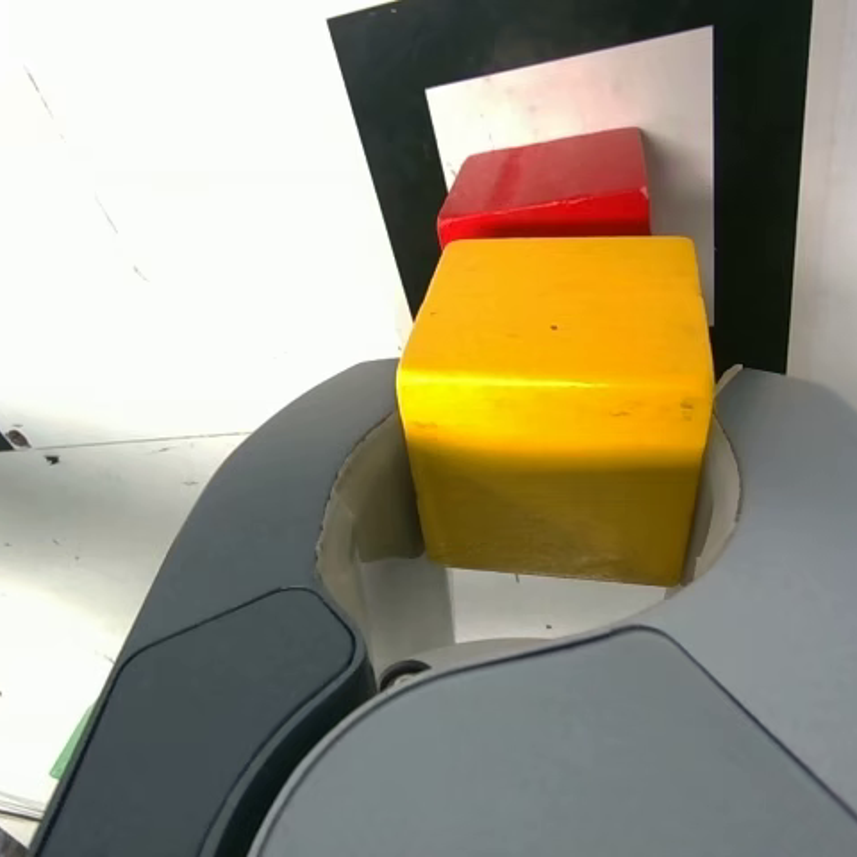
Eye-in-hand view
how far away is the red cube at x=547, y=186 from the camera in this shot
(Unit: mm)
Approximately 135 mm.
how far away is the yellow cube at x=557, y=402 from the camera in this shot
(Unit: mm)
Approximately 90 mm.
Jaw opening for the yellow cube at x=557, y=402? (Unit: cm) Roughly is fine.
About 4 cm, judging by the image.
